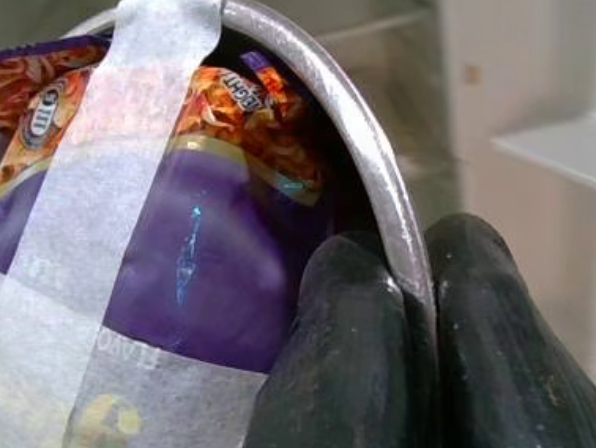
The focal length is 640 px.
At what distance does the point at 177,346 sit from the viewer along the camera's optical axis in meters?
0.10

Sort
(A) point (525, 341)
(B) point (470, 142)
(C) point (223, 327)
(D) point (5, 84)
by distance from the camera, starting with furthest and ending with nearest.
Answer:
1. (B) point (470, 142)
2. (D) point (5, 84)
3. (C) point (223, 327)
4. (A) point (525, 341)

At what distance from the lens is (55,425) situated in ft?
0.38

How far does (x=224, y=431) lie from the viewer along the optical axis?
10.5 centimetres

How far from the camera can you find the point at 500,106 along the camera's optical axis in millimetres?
417

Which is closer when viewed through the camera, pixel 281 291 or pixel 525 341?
pixel 525 341

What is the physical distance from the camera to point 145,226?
0.11 m

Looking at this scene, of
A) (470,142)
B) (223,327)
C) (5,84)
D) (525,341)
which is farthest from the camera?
(470,142)

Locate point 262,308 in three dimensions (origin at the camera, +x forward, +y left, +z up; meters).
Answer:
(0.107, 0.006, -0.014)

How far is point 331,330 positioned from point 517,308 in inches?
0.81

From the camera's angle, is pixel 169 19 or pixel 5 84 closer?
pixel 169 19

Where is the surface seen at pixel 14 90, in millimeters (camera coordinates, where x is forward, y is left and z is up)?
(150, 64, 30)

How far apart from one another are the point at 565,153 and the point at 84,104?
0.34 meters

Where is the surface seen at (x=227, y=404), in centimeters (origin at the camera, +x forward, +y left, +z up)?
(10.5, 1.1, -2.9)

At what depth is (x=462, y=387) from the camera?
64 millimetres

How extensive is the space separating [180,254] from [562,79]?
0.37m

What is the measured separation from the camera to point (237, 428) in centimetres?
10.5

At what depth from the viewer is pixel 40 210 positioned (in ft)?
0.42

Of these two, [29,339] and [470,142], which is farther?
[470,142]

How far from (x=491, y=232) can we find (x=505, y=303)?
24 millimetres

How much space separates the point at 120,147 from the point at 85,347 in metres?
0.04

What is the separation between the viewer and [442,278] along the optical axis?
3.13 inches

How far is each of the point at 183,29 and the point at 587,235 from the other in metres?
0.43
